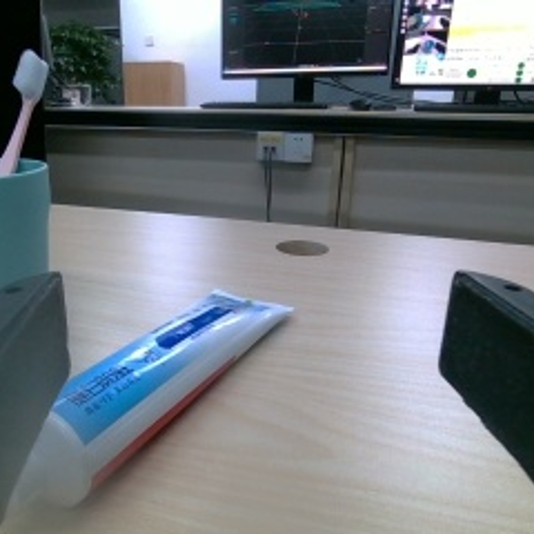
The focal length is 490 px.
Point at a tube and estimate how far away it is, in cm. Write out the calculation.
Position in the image: (125, 394)
Edge pixels: (107, 358), (166, 424)
Size in the image = √((166 - 107)² + (424 - 358)²) = 89 px
Actual size ≈ 3.6 cm
Depth = focal length · actual size / size in the image = 490 · 3.6 / 89 = 19.8 cm
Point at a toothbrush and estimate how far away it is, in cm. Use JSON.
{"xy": [32, 72], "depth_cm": 29.0}
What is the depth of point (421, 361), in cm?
26.3
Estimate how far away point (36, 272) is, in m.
0.258
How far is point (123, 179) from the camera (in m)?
1.678
